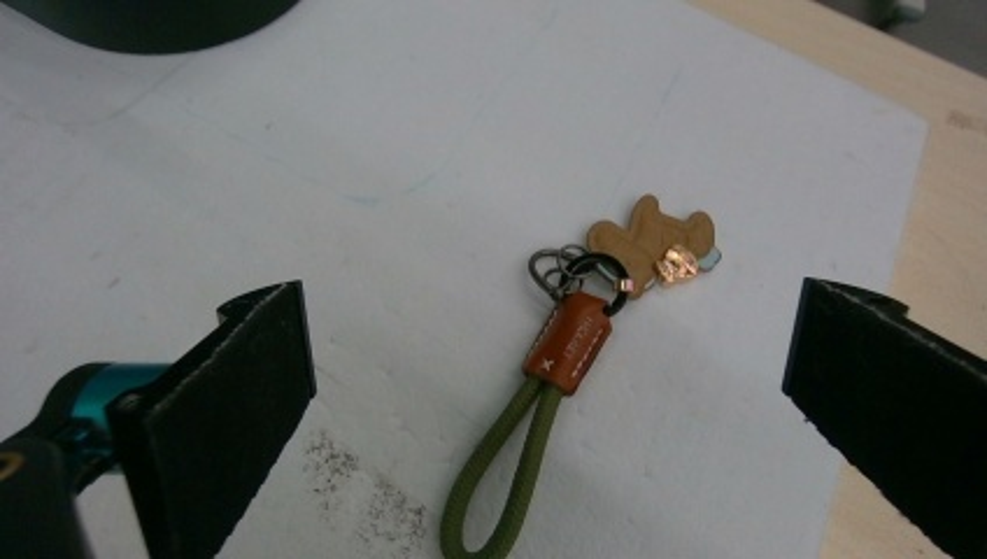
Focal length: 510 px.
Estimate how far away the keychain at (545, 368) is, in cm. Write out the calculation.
Physical size: about 14.5 cm
Edge pixels: (445, 509), (658, 210)
Apparent size = sqrt((658 - 445)^2 + (509 - 210)^2) = 367 px
Distance from the camera = focal length * physical size / apparent size = 510 * 14.5 / 367 = 20.1 cm
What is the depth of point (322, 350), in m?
0.187
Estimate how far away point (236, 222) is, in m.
0.203
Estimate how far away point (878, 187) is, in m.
0.241
